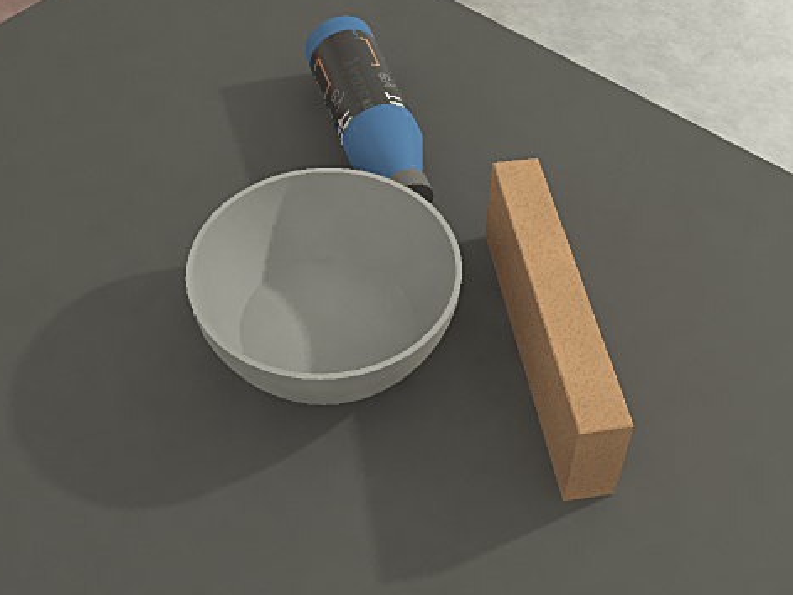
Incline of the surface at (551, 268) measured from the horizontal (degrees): 0
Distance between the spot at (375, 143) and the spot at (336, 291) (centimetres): 9.6
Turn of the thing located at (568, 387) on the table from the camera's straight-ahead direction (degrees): 11
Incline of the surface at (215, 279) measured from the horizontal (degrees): 67
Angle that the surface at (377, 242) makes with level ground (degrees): 60
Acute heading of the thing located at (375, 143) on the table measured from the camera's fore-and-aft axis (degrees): 19
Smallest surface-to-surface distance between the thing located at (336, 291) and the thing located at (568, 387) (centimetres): 3.1
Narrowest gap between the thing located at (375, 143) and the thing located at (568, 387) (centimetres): 3.3
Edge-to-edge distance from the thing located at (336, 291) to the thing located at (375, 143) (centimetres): 1.4
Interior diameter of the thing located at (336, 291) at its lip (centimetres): 13.9
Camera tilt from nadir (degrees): 39
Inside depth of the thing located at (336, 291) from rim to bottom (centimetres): 5.2
